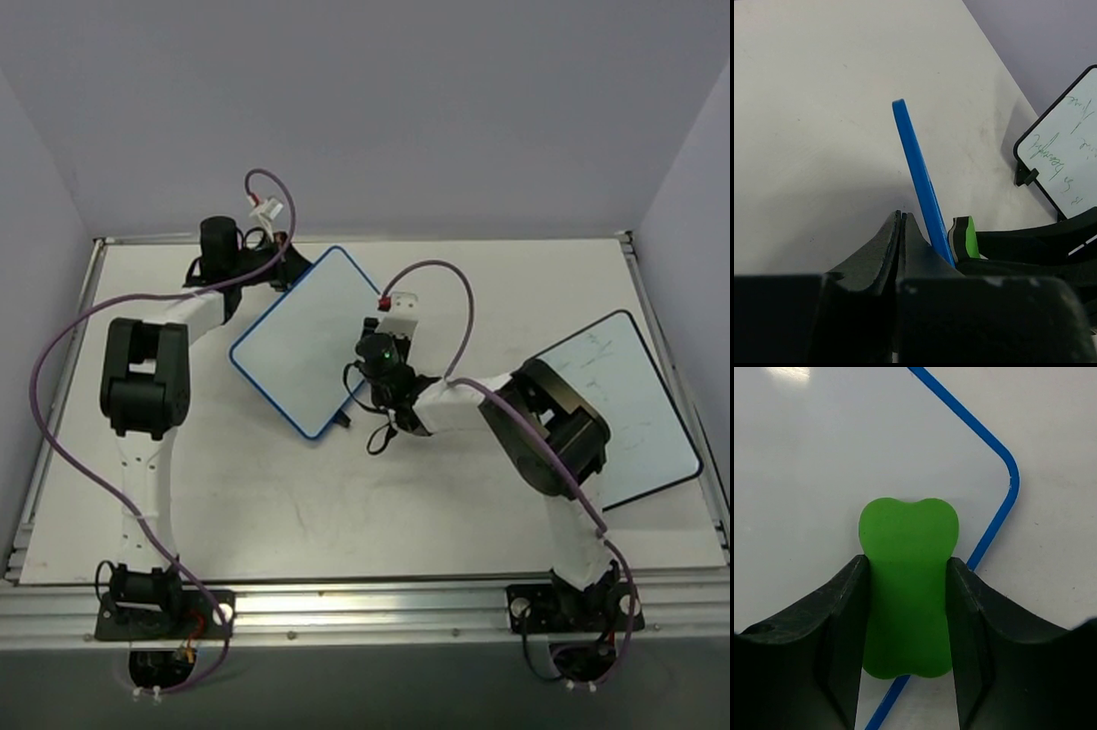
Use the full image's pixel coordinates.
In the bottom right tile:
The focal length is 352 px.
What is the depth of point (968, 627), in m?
0.085
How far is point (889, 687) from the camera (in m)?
0.172
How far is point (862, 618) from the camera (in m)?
0.123
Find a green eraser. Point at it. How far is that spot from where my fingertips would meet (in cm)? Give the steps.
Where the fingertips would meet: pixel (901, 559), depth ≈ 14.9 cm
Green eraser: pixel (908, 615), depth ≈ 13.7 cm
Forward = object depth - fingertip depth = 13.7 - 14.9 = -1.2 cm
Right of the fingertips ≈ 0.3 cm
Down from the fingertips ≈ 2.0 cm
Straight-line distance = √(forward² + right² + down²) = √((-1.2)² + 0.3² + 2.0²) = 2.4 cm
